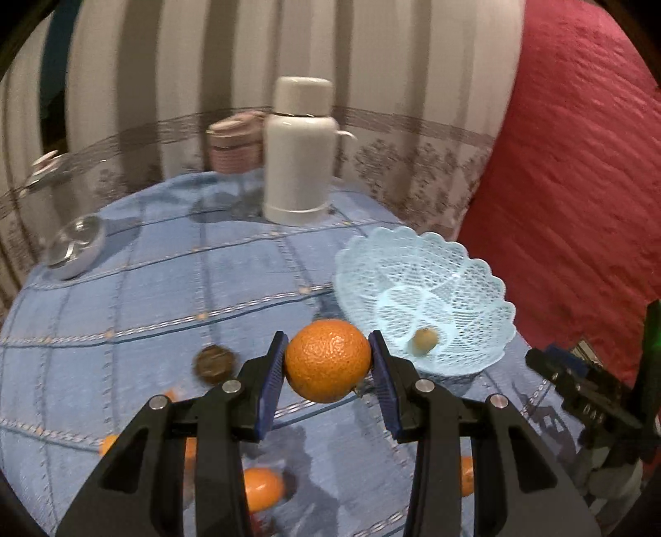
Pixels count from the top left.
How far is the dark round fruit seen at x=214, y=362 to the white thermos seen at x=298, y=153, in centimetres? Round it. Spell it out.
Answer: Thirty centimetres.
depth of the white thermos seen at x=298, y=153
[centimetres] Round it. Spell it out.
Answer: Thirty-five centimetres.
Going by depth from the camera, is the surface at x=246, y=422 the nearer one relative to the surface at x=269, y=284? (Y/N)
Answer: Y.
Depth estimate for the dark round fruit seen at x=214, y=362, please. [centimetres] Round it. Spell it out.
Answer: Twenty centimetres.
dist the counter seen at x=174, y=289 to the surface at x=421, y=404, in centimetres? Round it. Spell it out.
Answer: Thirty-one centimetres.
